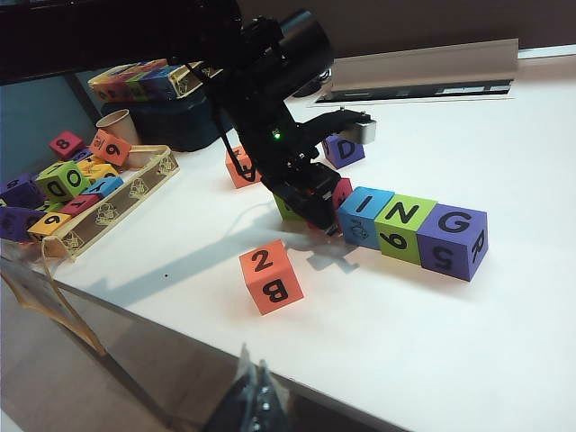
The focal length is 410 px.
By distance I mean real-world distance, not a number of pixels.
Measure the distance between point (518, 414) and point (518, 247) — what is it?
0.174 m

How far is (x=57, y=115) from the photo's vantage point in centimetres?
290.6

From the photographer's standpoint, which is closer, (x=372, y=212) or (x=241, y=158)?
(x=372, y=212)

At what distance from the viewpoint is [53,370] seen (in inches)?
60.36

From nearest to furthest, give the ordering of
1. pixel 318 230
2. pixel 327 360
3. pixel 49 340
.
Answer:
pixel 327 360 → pixel 318 230 → pixel 49 340

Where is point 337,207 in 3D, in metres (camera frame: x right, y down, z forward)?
(0.050, -0.009, 0.474)

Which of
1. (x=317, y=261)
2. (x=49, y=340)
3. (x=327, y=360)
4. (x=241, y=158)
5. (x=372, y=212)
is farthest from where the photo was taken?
(x=49, y=340)

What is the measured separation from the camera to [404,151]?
61.8 cm

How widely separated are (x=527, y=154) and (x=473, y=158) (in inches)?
2.48

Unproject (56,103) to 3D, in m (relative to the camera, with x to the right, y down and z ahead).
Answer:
(-1.669, -0.781, 2.894)

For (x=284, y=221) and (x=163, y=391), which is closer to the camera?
(x=284, y=221)

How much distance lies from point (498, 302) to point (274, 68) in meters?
0.293

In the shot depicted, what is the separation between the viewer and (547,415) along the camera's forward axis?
0.291 m

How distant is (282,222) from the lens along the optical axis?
56.8cm

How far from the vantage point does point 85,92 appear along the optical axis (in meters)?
3.078

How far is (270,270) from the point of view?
0.420 m

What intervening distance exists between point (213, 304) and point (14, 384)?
151.4 centimetres

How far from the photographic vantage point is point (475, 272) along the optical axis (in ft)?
1.337

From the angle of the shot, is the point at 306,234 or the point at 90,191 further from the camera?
the point at 90,191

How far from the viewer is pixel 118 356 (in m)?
1.485

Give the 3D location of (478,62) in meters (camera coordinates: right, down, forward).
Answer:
(0.331, -0.273, 0.737)

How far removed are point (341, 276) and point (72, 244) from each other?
0.449 metres

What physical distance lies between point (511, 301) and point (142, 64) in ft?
3.141
